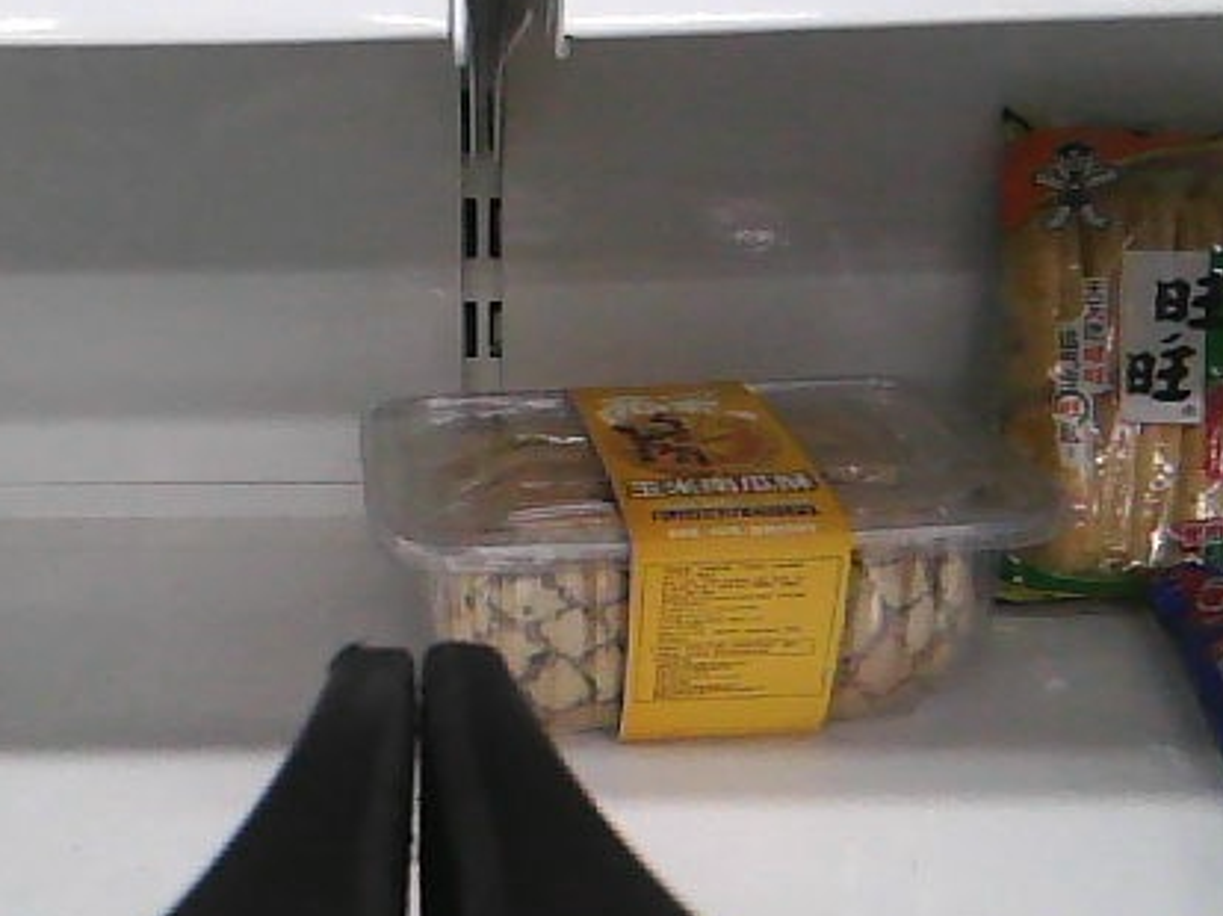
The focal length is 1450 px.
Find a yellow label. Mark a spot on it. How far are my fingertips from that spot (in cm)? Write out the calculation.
Where the fingertips would meet: pixel (412, 757), depth ≈ 12.0 cm
Yellow label: pixel (731, 515), depth ≈ 48.4 cm
Forward = object depth - fingertip depth = 48.4 - 12.0 = 36.4 cm
Right of the fingertips ≈ 10.6 cm
Down from the fingertips ≈ 1.0 cm
Straight-line distance = √(forward² + right² + down²) = √(36.4² + 10.6² + 1.0²) = 37.9 cm
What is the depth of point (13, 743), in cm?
54.3
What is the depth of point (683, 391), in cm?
59.9
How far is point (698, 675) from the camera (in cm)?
50.0
